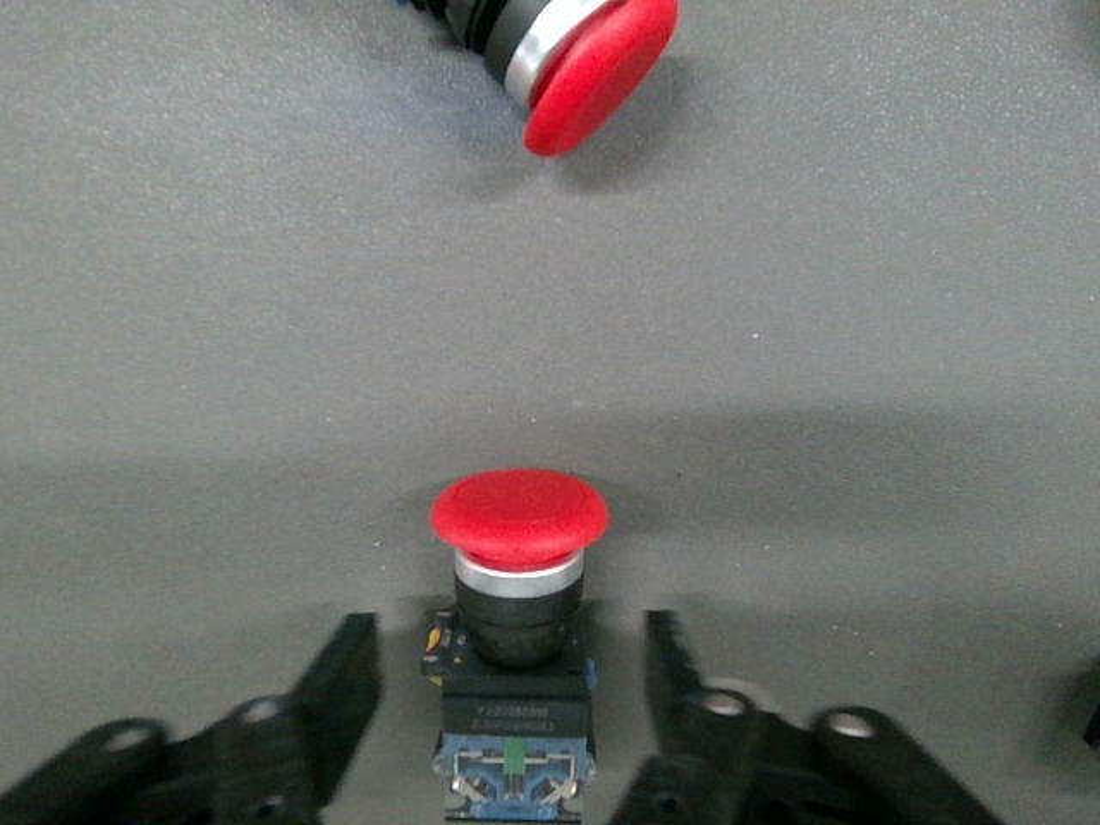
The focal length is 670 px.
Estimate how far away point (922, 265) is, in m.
0.159
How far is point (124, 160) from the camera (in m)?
0.153
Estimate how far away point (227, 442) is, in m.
0.167
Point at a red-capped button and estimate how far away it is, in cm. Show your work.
Pixel: (513, 519)
Edges: (432, 520), (607, 520)
Size in pixels = 607 - 432 = 175 px
Physical size ≈ 3.8 cm
Distance from the camera = focal length * physical size / size in pixels = 670 * 3.8 / 175 = 14.5 cm
